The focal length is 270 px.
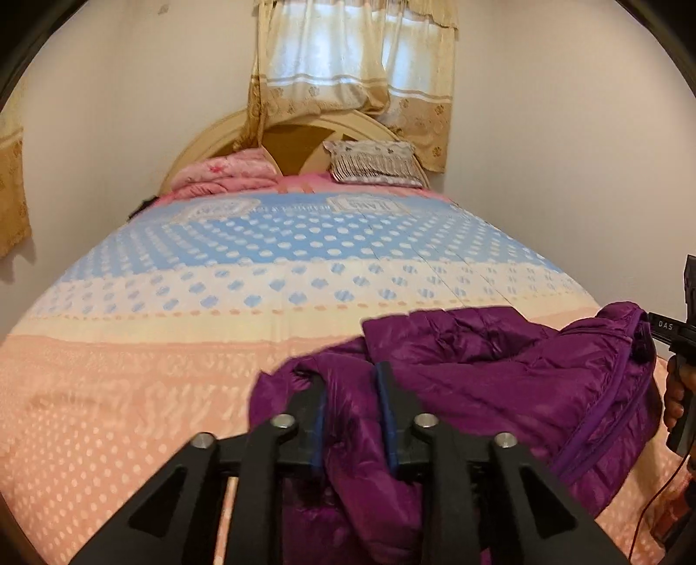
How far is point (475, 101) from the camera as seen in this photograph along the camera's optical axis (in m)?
1.45

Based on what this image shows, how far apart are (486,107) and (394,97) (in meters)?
0.75

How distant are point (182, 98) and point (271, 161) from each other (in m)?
0.85

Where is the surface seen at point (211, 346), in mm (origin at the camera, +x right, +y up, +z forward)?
(-178, -61, 307)

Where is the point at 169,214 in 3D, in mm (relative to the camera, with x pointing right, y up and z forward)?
(-717, 337, 846)

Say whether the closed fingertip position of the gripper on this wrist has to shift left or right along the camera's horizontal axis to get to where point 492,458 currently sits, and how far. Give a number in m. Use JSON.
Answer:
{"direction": "right", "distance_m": 0.040}

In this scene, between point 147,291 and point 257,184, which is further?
point 257,184

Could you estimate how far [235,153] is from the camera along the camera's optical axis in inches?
54.41

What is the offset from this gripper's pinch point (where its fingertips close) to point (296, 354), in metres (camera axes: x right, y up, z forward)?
(-0.066, -0.032, 0.183)

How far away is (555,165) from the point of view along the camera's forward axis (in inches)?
45.64

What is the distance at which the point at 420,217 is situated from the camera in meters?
0.89

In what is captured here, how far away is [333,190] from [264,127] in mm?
737

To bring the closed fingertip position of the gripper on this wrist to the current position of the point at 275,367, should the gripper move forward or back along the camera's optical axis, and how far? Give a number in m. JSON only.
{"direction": "forward", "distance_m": 0.163}

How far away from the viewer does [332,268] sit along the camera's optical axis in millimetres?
501

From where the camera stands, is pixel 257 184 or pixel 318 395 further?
pixel 257 184

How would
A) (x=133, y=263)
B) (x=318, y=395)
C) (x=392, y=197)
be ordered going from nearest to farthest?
1. (x=318, y=395)
2. (x=133, y=263)
3. (x=392, y=197)

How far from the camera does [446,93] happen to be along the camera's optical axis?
139.8 centimetres

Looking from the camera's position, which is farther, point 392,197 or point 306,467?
point 392,197

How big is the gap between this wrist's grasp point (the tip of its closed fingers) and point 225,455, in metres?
0.08

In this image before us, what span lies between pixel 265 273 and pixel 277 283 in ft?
0.15

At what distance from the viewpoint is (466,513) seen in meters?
0.04

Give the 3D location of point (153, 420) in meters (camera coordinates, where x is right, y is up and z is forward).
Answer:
(-0.204, -0.126, 0.200)

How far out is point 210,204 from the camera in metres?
0.94

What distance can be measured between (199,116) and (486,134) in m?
2.09

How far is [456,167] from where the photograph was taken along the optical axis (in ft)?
5.71

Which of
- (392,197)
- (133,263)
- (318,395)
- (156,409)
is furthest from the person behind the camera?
(392,197)

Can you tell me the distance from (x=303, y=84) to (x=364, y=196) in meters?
0.94
